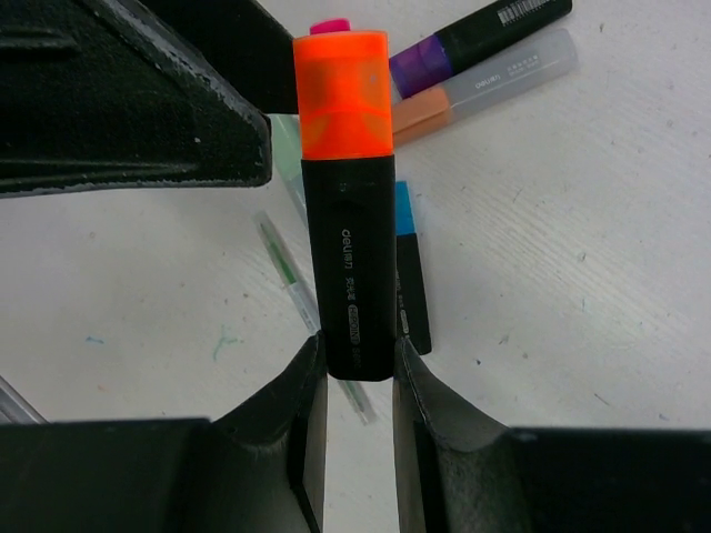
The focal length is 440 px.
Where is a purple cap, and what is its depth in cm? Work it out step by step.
Pixel: (420, 66)
Edge pixels: (410, 48), (429, 87)
Size in the image = √((429 − 410)² + (87 − 48)²) = 43 px
True size ≈ 2.5 cm
Distance from the camera = focal length × true size / size in the image = 440 × 2.5 / 43 = 25.6 cm
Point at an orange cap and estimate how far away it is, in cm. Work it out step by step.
Pixel: (341, 67)
Edge pixels: (339, 32), (349, 157)
Size in the image = √((349 − 339)² + (157 − 32)²) = 125 px
True size ≈ 3.1 cm
Distance from the camera = focal length × true size / size in the image = 440 × 3.1 / 125 = 10.9 cm
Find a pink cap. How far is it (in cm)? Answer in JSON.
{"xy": [344, 22], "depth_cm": 26.1}
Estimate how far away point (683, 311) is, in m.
0.238
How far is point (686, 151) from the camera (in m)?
0.235
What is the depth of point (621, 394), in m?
0.247
